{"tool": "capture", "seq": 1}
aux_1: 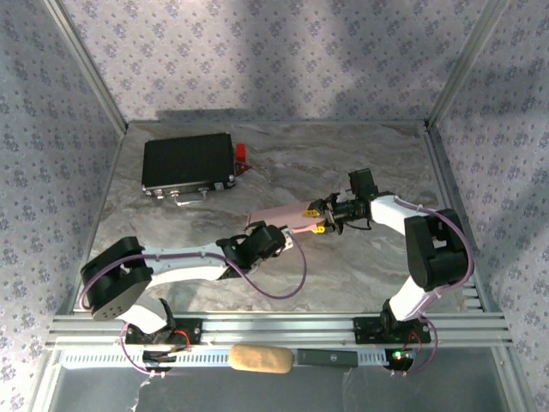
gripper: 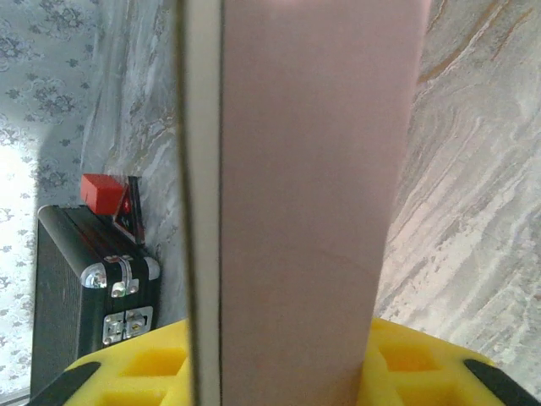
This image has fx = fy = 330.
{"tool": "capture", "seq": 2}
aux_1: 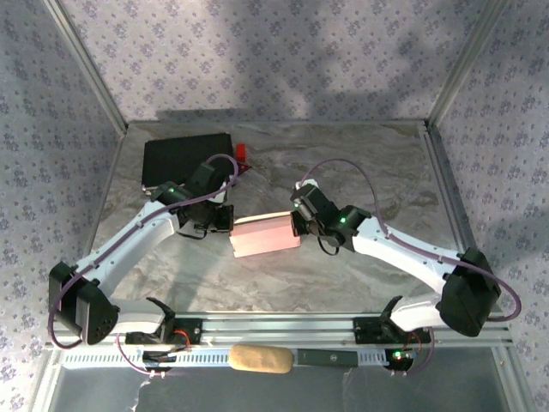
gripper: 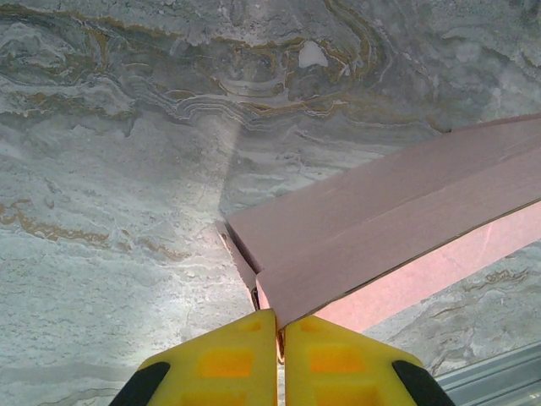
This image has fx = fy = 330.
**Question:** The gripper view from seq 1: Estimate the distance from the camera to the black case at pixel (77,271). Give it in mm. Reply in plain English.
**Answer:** Around 270 mm.

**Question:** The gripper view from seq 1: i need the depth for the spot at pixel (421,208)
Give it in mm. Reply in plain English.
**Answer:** 139 mm or so.

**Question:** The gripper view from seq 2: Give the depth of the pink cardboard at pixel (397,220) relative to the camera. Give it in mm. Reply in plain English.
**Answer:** Approximately 130 mm.

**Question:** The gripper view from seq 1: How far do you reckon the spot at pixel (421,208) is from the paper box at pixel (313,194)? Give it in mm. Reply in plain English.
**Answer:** roughly 105 mm

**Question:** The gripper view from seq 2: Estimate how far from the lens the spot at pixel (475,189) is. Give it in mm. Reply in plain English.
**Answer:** The depth is 137 mm.

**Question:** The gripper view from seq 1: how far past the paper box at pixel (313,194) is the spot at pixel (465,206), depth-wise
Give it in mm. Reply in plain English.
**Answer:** That's about 77 mm.

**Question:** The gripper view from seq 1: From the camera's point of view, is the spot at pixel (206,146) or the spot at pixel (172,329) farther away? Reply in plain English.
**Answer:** The spot at pixel (172,329) is the more distant one.

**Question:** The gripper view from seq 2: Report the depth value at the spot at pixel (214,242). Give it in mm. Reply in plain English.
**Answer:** 235 mm from the camera.

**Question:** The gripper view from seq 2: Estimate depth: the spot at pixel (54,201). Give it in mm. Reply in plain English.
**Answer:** 204 mm from the camera.

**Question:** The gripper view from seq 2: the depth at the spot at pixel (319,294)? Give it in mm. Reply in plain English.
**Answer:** 103 mm.

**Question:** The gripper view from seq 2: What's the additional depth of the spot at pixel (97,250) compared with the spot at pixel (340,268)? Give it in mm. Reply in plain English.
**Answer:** About 103 mm further away.

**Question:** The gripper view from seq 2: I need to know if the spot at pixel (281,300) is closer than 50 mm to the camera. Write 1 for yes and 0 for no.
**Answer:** 0

